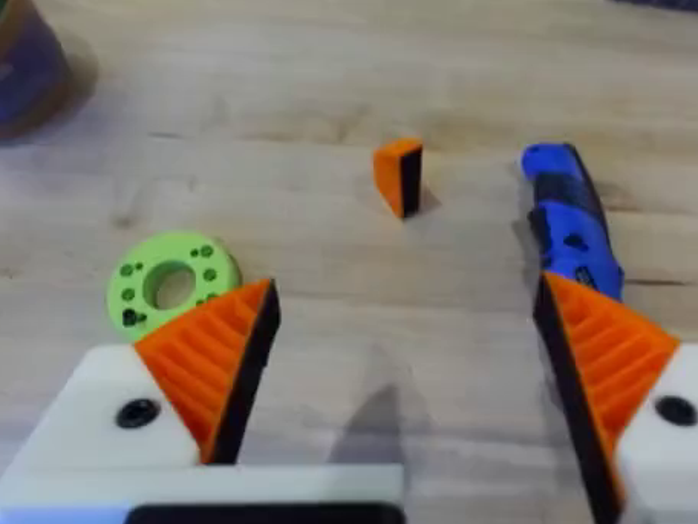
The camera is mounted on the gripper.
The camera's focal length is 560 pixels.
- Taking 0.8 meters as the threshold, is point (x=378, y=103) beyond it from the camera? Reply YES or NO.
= NO
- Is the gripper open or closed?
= It is open.
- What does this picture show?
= A robot gripper with orange-and-black fingertips is held over a light wooden surface with a few small objects scattered on it.
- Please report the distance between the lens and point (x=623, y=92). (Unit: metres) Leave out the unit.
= 0.463
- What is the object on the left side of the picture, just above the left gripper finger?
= It is a light green ring-shaped disc with small holes around its face.
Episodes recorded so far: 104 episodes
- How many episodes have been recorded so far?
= So far, 104 episodes have been recorded.
